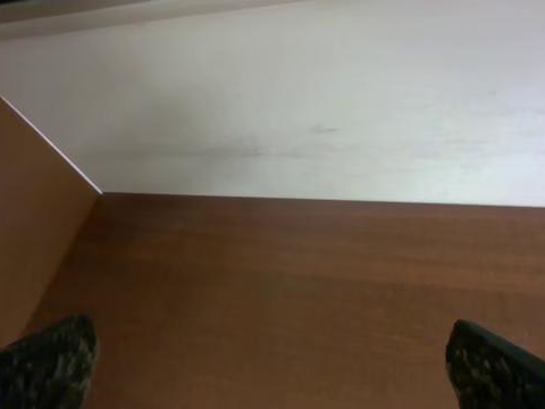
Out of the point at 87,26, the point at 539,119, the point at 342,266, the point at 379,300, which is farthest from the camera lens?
the point at 342,266

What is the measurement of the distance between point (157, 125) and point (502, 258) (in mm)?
580

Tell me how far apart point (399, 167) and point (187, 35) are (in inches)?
14.07

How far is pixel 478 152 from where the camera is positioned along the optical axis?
1.675ft

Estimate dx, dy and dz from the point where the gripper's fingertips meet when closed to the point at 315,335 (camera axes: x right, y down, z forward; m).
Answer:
(0.062, 0.159, 0.446)

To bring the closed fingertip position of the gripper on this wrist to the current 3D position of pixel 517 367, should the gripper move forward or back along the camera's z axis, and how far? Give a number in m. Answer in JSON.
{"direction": "back", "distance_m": 0.026}

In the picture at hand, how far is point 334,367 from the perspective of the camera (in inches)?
20.01

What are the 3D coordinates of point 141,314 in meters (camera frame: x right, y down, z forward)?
(-0.224, 0.187, 0.632)

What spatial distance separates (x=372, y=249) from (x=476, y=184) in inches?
7.40

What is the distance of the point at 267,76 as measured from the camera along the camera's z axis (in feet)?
1.59

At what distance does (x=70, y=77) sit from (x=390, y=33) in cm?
46.7

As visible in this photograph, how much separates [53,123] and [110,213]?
0.21 m

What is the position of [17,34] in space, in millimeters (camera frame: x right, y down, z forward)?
(-361, -240, 524)

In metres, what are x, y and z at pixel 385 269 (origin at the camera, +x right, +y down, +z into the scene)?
(0.178, 0.103, 0.575)

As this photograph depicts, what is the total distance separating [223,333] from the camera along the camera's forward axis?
0.58 meters

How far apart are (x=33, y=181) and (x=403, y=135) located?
655 mm

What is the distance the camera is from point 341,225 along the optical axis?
2.104ft

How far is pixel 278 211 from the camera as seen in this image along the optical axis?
692 millimetres

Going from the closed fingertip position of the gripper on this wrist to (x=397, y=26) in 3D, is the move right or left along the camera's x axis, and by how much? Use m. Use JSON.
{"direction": "right", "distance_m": 0.134}

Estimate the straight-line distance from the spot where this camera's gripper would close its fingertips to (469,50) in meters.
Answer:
0.42

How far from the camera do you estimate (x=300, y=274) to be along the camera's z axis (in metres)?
0.60

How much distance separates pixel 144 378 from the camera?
0.56 m

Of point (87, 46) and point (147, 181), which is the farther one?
point (147, 181)

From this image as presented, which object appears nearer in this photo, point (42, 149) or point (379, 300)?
point (379, 300)

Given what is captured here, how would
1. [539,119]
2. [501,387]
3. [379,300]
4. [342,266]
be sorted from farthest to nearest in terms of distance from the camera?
[342,266]
[379,300]
[539,119]
[501,387]

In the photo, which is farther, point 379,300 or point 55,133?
point 55,133

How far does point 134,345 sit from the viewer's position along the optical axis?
598mm
